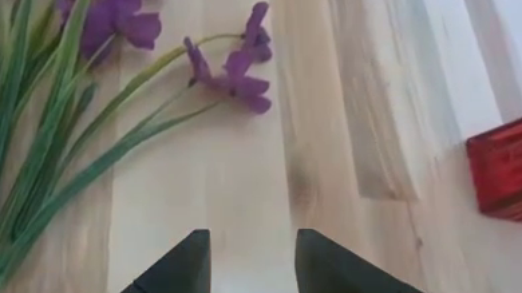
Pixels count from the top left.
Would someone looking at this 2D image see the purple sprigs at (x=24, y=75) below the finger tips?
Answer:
no
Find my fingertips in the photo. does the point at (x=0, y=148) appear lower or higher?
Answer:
higher
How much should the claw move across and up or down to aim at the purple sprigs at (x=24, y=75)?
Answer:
3.7 inches left / 1.1 inches up
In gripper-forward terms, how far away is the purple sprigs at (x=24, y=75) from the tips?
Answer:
3.9 inches
